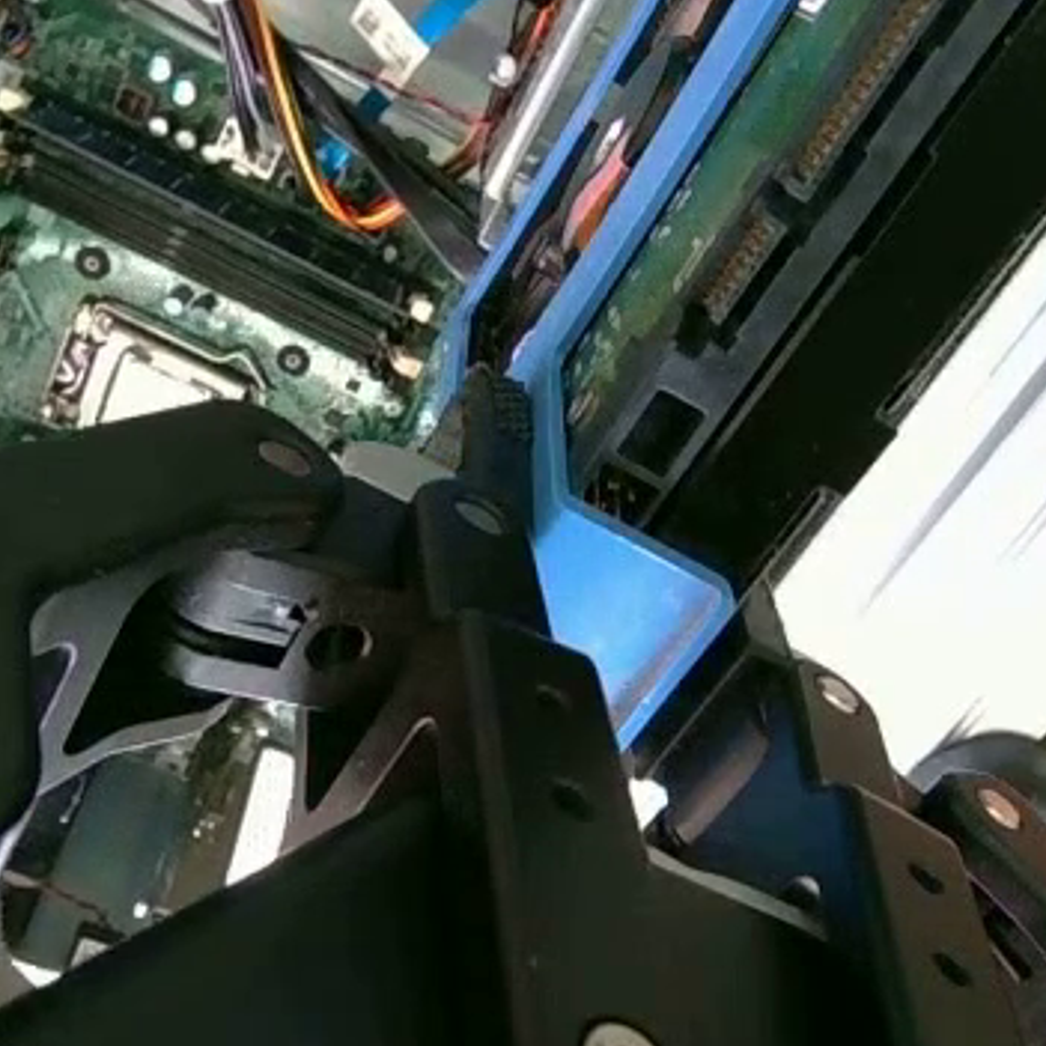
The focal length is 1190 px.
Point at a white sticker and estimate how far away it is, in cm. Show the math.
Position in the image: (382, 25)
Endpoints: (357, 1), (412, 71)
Size in pixels = sqrt((412 - 357)^2 + (71 - 1)^2) = 89 px
True size: about 2.5 cm
Depth = focal length * true size / size in pixels = 1190 * 2.5 / 89 = 33.4 cm
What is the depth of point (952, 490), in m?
0.47
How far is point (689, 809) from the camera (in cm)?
13.4
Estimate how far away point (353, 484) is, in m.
0.12
